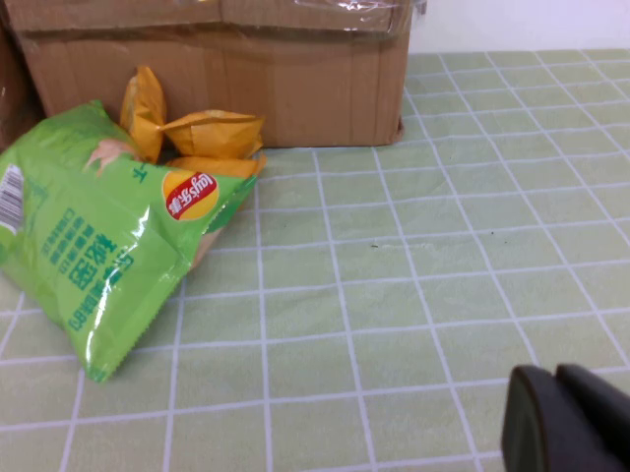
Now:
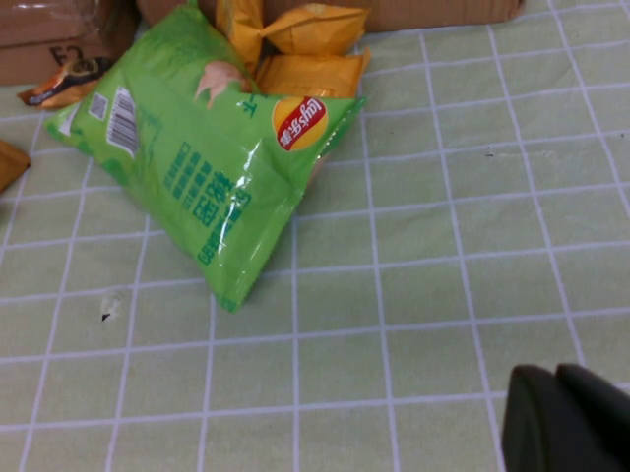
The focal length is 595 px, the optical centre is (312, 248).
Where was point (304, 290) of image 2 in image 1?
[185, 365]
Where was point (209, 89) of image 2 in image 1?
[100, 159]
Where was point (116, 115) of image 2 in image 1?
[3, 192]
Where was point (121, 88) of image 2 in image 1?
[12, 166]
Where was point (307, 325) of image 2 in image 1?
[185, 401]
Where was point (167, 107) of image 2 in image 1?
[56, 178]
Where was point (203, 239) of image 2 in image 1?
[76, 303]
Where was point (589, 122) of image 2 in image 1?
[462, 222]
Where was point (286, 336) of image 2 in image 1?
[161, 413]
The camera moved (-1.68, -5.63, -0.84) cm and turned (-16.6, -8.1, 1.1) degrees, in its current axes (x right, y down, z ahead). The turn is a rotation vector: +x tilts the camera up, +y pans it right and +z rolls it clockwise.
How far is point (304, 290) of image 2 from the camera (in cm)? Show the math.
Match in image 1: (185, 365)
Lens distortion: small
Without the rotation = (185, 365) rotated by (16.6, 8.1, -1.1) degrees = (273, 192)
Disparity in y = 192 - 290 = -98 px
Pixels from centre = 192 - 248 = -56 px
Depth = (focal length × move down - pixels from centre × move ahead) / disparity = (595 × (-5.63) - (-56) × (-0.84)) / (-98) = (-3349.85 - 47.04) / (-98) = -3396.89 / (-98) = 34.7 cm
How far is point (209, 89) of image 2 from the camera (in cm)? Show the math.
Match in image 1: (100, 159)
Lens distortion: small
Without the rotation = (100, 159) rotated by (16.6, 8.1, -1.1) degrees = (174, -19)
Disparity in y = -19 - 89 = -108 px
Pixels from centre = -19 - 248 = -267 px
Depth = (focal length × move down - pixels from centre × move ahead) / disparity = (595 × (-5.63) - (-267) × (-0.84)) / (-108) = (-3349.85 - 224.28) / (-108) = -3574.13 / (-108) = 33.1 cm
